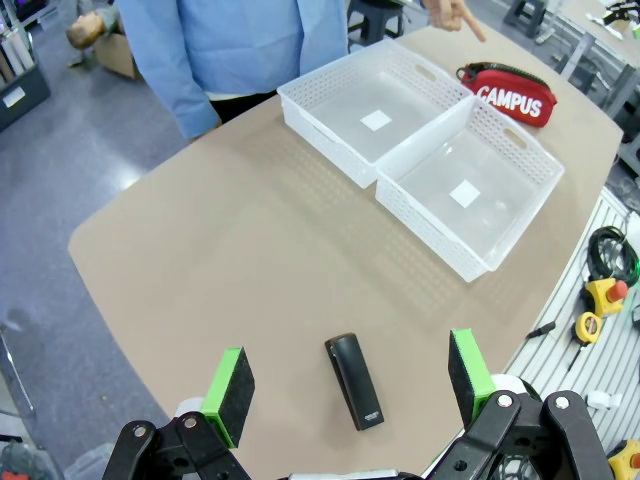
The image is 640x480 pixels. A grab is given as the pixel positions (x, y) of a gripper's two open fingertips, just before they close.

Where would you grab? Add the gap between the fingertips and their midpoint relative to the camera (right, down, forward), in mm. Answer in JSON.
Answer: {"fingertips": [[332, 388], [373, 375]], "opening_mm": 53, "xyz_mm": [39, 166, 420]}

